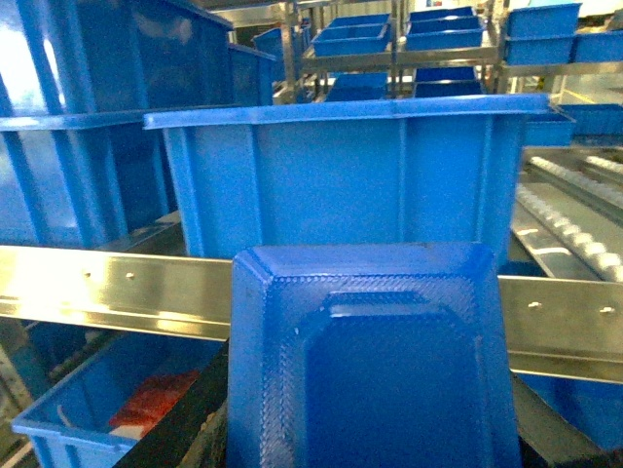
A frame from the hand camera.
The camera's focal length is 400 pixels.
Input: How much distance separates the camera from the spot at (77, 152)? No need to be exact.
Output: 46 cm
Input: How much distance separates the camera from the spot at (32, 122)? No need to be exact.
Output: 44 cm
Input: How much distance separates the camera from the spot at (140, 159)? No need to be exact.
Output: 52 cm
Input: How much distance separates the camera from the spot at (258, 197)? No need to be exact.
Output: 38 cm
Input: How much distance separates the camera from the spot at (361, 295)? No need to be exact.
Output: 6 cm
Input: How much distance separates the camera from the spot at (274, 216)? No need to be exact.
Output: 39 cm
